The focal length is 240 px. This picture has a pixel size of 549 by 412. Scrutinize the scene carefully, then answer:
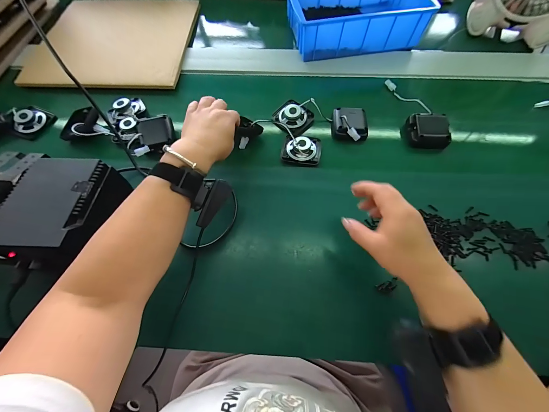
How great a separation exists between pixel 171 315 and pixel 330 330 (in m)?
0.24

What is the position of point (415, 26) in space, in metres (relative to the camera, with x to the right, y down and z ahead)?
(0.309, -0.391, 0.521)

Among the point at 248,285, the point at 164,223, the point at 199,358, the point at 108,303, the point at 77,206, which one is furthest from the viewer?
the point at 199,358

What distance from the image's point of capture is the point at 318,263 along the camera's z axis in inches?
16.64

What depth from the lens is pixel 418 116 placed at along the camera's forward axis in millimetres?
450

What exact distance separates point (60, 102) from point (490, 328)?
0.93m

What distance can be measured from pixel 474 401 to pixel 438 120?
42.3 centimetres

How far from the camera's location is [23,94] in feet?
1.84

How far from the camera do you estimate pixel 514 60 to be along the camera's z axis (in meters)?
0.58

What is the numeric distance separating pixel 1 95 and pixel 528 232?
1.08 meters

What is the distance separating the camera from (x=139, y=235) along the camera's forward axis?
25.1 centimetres

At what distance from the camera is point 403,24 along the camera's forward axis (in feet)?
1.68

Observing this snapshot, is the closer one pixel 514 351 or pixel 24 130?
pixel 514 351

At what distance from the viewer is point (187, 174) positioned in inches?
11.31

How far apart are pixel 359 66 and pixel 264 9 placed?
1.190ft

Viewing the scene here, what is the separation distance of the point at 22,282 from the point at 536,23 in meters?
1.09

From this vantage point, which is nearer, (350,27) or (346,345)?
(346,345)

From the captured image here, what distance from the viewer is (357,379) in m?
0.42

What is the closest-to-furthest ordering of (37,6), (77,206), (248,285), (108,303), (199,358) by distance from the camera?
(108,303) → (77,206) → (248,285) → (199,358) → (37,6)

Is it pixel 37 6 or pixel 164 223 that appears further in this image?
pixel 37 6

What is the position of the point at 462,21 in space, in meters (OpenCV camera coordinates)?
(0.497, -0.488, 0.632)

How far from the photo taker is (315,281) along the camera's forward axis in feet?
1.37

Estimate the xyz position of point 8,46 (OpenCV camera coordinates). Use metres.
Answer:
(-0.623, -0.374, 0.559)
